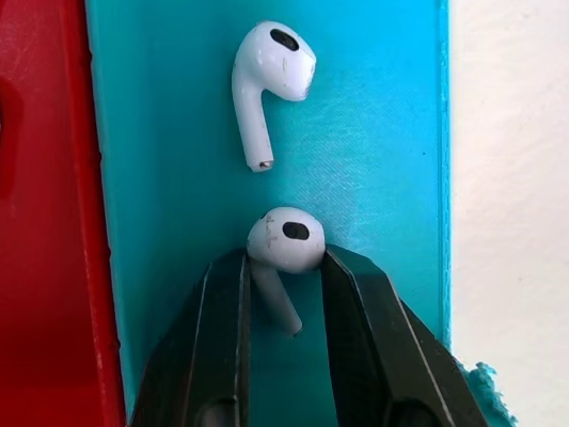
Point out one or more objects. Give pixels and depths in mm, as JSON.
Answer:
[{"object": "earbud", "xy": [285, 242], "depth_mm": 86}]

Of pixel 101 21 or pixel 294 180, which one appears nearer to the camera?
pixel 101 21

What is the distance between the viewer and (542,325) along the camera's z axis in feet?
0.389

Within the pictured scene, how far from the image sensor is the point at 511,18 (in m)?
0.105

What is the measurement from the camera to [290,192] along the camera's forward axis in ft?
0.317

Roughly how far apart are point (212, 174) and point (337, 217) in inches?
1.20

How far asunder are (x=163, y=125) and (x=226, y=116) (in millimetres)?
14

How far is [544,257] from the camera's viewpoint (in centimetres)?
11.6

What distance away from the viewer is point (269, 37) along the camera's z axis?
8.0 cm

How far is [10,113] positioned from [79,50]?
26 mm

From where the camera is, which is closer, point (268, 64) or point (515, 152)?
point (268, 64)

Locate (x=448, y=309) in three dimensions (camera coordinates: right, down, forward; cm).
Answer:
(4.3, 2.5, 11.2)

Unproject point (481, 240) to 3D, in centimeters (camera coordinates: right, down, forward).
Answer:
(5.2, 0.7, 11.4)

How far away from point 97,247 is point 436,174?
0.077m

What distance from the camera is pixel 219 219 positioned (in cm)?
9.5

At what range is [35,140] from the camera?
3.53 inches

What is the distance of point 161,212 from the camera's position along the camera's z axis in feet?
0.304
